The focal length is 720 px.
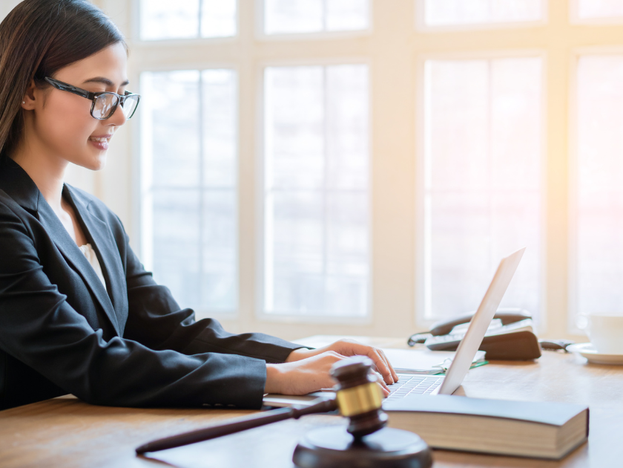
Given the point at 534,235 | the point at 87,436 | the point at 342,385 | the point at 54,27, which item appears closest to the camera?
the point at 342,385

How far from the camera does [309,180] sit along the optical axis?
160 inches

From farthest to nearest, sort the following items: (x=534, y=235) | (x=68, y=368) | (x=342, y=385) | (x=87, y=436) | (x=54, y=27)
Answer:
(x=534, y=235), (x=54, y=27), (x=68, y=368), (x=87, y=436), (x=342, y=385)

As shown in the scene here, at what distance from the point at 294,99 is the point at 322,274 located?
995mm

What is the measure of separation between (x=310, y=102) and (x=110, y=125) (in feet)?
8.49

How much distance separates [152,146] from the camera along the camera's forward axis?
14.1 ft

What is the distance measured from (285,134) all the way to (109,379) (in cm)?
302

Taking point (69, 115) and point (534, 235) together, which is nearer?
point (69, 115)

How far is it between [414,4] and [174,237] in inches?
74.0

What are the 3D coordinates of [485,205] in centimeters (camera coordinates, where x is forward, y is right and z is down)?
(381, 91, -15)

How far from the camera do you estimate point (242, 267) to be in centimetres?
411

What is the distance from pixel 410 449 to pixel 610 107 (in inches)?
132

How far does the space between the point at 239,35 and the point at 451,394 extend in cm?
319

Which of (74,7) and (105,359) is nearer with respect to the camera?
(105,359)

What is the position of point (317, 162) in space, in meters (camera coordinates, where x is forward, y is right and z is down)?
(4.05, 0.03, -0.40)

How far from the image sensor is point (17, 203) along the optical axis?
4.36 feet

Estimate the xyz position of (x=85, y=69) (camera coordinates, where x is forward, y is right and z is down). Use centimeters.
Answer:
(145, -46, -33)

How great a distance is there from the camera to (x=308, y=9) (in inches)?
158

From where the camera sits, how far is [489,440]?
2.95 ft

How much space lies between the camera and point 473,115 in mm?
3815

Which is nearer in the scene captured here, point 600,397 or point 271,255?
point 600,397

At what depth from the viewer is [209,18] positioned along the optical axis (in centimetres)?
415

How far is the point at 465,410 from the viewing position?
0.92 m
